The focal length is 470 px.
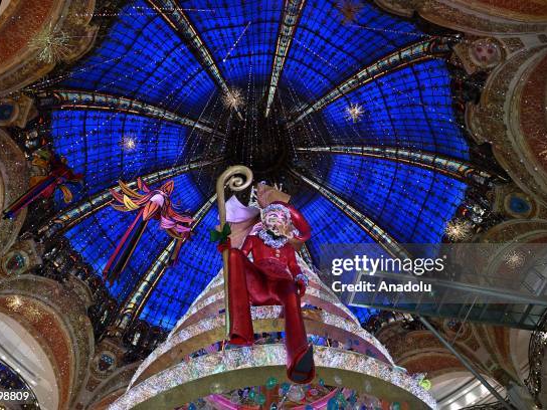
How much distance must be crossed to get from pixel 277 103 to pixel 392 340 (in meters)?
10.2

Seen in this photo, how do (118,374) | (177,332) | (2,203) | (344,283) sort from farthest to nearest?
(118,374), (2,203), (344,283), (177,332)

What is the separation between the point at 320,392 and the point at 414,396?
226 cm

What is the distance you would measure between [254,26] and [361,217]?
328 inches

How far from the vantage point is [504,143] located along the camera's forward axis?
13981mm

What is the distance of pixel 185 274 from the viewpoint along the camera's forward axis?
1943 cm

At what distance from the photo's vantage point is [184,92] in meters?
17.4

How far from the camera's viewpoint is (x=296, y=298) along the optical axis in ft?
18.1

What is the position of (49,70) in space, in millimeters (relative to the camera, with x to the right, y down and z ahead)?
(-6246, -3747, 12864)

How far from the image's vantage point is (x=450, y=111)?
1532 centimetres

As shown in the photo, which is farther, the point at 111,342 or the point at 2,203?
the point at 111,342

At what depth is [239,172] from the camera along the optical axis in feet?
21.0

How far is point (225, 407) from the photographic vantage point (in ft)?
21.2

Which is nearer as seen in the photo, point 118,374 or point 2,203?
point 2,203

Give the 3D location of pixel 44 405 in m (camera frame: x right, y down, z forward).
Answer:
(-7.90, 6.93, 15.91)

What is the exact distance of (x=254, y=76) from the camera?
17833 millimetres

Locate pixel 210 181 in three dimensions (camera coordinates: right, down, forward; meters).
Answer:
(-2.65, -0.99, 19.53)

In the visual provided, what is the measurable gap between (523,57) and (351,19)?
5265 millimetres

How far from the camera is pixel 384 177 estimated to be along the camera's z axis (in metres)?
18.5

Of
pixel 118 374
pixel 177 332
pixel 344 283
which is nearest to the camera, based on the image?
pixel 177 332

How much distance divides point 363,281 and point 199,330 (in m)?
6.62

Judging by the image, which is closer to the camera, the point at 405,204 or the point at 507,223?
the point at 507,223

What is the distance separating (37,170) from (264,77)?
28.6 ft
